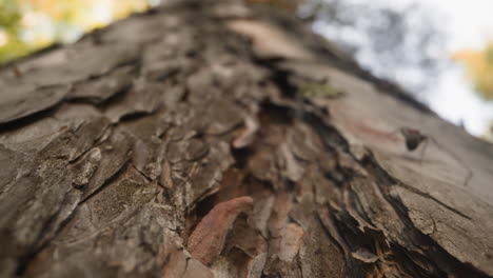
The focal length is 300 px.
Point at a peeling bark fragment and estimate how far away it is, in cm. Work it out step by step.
Location: (215, 229)
Endpoints: (194, 257), (241, 197)
Apparent size = √((241 - 194)² + (257 - 197)²) = 76 px
True size ≈ 3.8 cm
Depth = focal length × true size / apparent size = 300 × 3.8 / 76 = 15.0 cm
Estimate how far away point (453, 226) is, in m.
0.14
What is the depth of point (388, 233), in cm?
14.1
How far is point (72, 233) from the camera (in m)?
0.12
